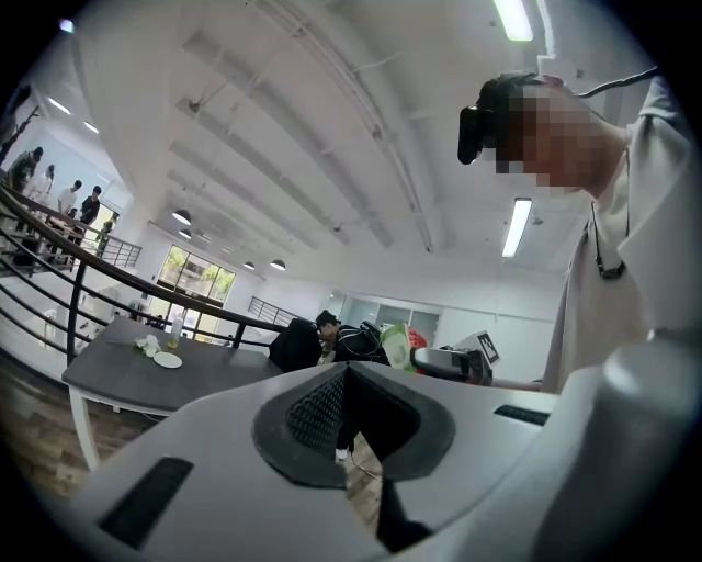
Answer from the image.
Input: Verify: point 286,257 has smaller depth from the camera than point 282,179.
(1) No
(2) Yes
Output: (1) No
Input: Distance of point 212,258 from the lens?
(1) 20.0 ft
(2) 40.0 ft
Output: (1) 20.0 ft
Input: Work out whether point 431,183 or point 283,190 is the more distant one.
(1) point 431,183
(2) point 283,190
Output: (2) point 283,190
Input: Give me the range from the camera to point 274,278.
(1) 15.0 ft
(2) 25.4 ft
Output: (2) 25.4 ft
